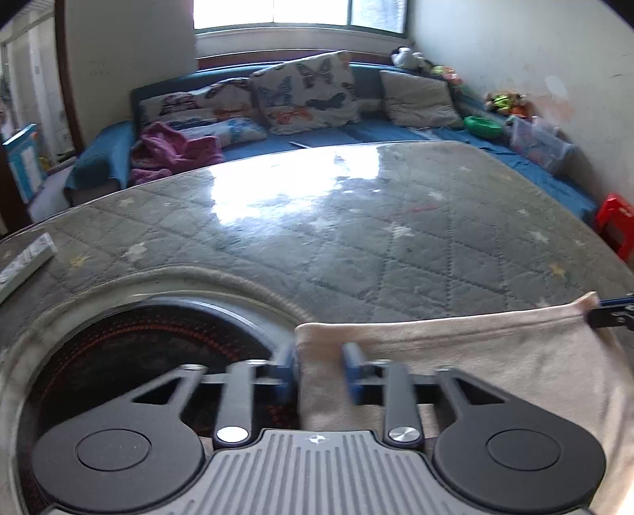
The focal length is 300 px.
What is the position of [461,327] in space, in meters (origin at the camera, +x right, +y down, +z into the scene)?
(0.093, 0.033, 0.175)

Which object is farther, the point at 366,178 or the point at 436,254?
the point at 366,178

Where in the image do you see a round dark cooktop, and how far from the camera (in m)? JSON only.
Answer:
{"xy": [151, 357], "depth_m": 0.169}

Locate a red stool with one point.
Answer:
(618,222)

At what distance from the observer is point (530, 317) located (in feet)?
0.612

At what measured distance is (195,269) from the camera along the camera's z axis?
0.224 metres

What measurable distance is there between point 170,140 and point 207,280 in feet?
3.869

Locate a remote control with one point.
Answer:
[26, 260]

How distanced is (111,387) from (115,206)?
0.816 feet

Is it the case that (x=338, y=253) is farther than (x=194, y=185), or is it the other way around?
(x=194, y=185)

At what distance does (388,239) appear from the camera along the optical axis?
25.8 centimetres

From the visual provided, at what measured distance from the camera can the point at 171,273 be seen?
0.221 metres

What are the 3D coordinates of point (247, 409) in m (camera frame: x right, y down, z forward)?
(-0.019, 0.035, 0.072)

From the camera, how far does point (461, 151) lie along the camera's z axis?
456 mm

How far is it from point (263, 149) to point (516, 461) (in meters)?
1.369

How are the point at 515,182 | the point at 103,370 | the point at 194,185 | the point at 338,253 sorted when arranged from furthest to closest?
the point at 515,182, the point at 194,185, the point at 338,253, the point at 103,370

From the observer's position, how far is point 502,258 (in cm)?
24.9

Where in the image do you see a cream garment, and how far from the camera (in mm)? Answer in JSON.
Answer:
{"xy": [476, 357], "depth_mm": 169}

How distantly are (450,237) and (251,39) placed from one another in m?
2.376

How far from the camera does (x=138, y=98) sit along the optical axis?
113.3cm

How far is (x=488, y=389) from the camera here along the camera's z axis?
77mm
